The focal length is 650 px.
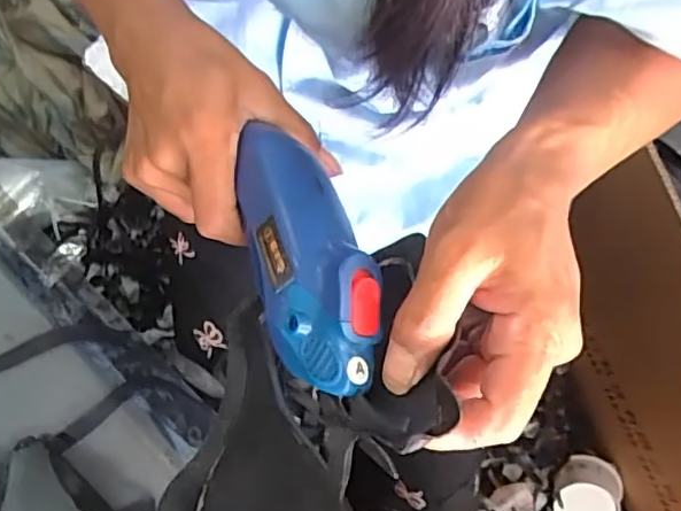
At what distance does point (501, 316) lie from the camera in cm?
23.6

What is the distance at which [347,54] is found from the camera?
35.4 cm

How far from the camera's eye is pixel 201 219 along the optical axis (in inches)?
11.10

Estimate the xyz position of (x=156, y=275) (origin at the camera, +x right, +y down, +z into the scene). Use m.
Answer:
(-0.305, 0.032, 1.060)

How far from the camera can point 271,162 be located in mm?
283

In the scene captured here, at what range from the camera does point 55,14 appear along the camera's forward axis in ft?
3.603

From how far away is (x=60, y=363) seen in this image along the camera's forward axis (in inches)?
14.97

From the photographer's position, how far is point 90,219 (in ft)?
3.648

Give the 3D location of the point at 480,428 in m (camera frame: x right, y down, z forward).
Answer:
(0.048, 0.059, 0.224)

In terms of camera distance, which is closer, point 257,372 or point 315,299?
point 315,299

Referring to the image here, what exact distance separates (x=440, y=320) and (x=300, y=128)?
5.07 inches

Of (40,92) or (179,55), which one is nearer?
(179,55)

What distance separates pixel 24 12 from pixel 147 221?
0.418 meters

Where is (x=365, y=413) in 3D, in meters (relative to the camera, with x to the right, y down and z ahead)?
(0.009, 0.057, 0.235)

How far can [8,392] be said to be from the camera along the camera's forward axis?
1.239 ft

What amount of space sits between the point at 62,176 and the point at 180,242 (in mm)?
749

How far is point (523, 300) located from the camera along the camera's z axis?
9.13 inches

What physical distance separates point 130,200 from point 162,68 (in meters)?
0.836

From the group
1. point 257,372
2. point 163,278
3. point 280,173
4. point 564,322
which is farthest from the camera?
point 163,278

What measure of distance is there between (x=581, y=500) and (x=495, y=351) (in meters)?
0.972

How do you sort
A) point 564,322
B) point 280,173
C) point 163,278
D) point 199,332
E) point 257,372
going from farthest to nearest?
point 163,278 → point 199,332 → point 257,372 → point 280,173 → point 564,322

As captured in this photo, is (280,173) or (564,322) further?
(280,173)

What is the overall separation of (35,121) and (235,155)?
1.076 metres
